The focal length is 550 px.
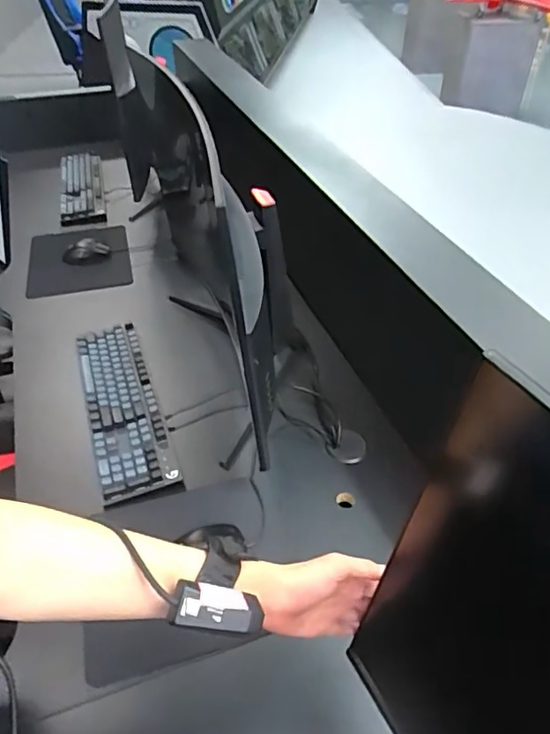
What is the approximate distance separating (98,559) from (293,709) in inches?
15.09

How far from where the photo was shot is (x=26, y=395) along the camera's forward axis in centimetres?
121.7

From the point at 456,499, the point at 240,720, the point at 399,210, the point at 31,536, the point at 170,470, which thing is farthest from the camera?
the point at 399,210

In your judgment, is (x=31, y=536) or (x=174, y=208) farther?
(x=174, y=208)

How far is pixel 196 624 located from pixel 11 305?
1.08 metres

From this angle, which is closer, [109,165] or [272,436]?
[272,436]

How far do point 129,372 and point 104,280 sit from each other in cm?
40.3

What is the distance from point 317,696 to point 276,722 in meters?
0.06

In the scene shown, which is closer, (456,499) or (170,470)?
(456,499)

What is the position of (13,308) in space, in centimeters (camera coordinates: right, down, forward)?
(-60.7, -13.6, 127.6)

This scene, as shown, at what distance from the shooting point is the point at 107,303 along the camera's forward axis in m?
1.31

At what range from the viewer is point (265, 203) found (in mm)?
921

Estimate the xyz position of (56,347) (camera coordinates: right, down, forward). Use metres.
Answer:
(-0.484, -0.044, 1.219)

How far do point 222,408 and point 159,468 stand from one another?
183mm

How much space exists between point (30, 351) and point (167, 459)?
1.640 feet

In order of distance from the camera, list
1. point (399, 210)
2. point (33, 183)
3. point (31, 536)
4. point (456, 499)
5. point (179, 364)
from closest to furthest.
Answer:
1. point (31, 536)
2. point (456, 499)
3. point (399, 210)
4. point (179, 364)
5. point (33, 183)

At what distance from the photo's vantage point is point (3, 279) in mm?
1322

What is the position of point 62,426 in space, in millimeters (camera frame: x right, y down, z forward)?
(-463, 129, 1195)

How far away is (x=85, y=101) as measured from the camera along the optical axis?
1.88 m

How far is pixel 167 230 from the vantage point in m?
1.47

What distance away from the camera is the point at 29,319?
1272mm

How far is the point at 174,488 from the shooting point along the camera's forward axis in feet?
2.90

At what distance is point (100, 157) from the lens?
1874mm
